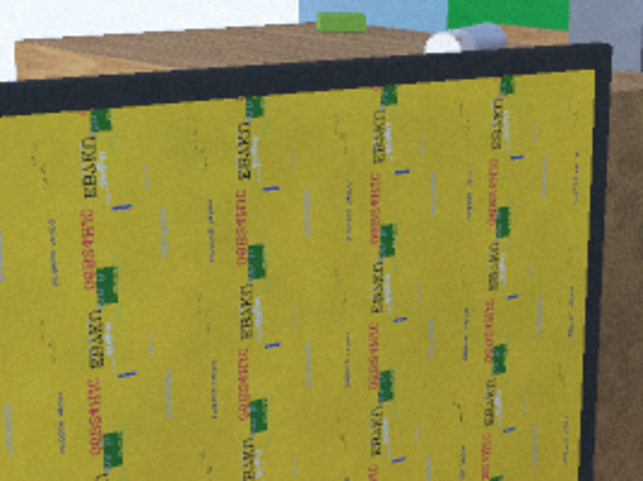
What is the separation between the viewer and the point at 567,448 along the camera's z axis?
1.912ft

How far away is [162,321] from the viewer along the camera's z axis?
0.468 meters

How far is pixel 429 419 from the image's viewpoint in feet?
1.767

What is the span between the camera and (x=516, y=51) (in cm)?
53.0
